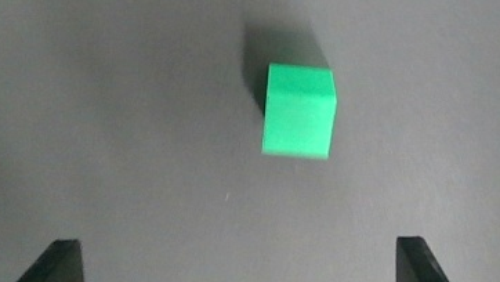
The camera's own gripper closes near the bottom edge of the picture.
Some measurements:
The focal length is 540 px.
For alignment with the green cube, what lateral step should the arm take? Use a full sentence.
The sideways correction needed to align the end effector with the green cube is 0.9 in to the right.

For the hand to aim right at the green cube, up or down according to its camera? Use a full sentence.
Going by the hand-eye camera, the hand must shift toward the green cube up.

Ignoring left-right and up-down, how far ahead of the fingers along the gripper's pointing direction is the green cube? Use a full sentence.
The green cube lies ahead of the gripper tips, along the gripper axis, by 4.3 in.

